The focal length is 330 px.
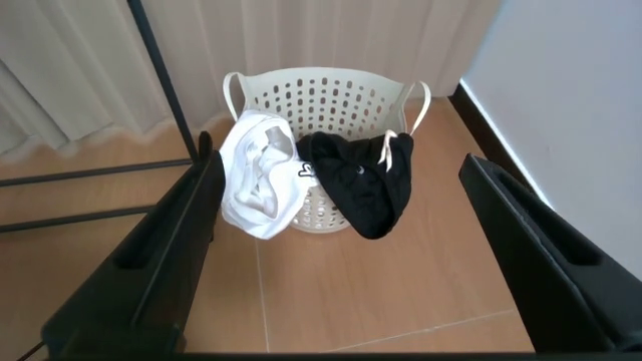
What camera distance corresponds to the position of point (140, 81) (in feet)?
3.322

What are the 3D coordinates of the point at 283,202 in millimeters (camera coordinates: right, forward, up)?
(-70, 637, -40)

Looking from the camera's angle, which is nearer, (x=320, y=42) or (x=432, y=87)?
(x=320, y=42)

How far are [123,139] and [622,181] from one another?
4.745 feet

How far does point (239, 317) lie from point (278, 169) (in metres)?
0.420

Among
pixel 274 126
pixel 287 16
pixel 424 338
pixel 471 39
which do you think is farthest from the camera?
pixel 471 39

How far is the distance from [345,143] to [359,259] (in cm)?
38.6

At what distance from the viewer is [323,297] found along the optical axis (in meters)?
0.850

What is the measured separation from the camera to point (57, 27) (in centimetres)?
82.5

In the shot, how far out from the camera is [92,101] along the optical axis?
40.49 inches

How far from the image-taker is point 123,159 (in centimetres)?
107.9

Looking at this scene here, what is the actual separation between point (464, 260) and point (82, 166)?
1228 millimetres

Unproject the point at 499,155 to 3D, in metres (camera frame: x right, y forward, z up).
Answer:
(0.621, 1.122, 0.089)

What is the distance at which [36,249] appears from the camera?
87.8 cm

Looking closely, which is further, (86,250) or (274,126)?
(86,250)

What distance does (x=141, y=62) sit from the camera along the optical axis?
0.977 metres

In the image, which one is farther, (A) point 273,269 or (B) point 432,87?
(B) point 432,87

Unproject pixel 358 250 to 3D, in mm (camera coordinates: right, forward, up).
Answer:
(112, 934, -196)

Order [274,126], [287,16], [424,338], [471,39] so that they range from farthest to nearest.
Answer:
[471,39], [287,16], [424,338], [274,126]

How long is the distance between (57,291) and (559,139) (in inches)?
54.61

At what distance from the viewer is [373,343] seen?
795mm

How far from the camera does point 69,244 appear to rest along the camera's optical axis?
2.929 feet

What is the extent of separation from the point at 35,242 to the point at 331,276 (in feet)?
2.689
